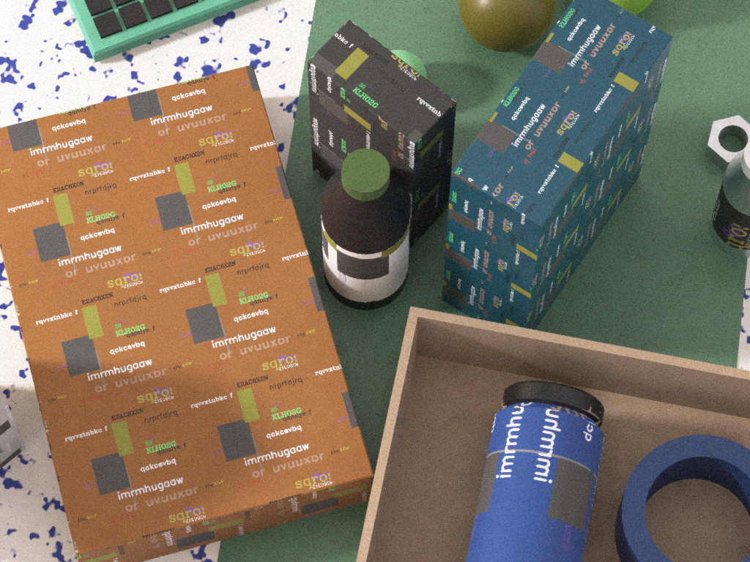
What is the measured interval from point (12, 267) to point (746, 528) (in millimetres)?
509

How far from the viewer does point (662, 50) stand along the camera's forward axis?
1.542 meters

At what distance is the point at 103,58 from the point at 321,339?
28.0cm

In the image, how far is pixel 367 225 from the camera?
62.46 inches

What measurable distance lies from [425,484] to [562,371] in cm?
11.7

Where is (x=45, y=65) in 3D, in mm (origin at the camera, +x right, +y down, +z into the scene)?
(-231, -151, 1773)

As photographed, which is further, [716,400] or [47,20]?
[47,20]

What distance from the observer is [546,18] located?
1738mm

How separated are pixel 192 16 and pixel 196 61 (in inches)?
1.23

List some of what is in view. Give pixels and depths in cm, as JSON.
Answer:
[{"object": "box", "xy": [381, 119], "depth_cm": 157.4}]

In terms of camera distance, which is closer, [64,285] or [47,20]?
[64,285]

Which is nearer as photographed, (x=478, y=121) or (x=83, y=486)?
(x=83, y=486)

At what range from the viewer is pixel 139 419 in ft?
5.316

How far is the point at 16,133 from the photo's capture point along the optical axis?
1695mm

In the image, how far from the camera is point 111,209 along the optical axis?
1.674 m

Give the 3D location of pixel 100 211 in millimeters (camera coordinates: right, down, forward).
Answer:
(-182, -46, 1674)

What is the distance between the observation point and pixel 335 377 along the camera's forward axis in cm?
163.1

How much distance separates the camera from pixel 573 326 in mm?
1701
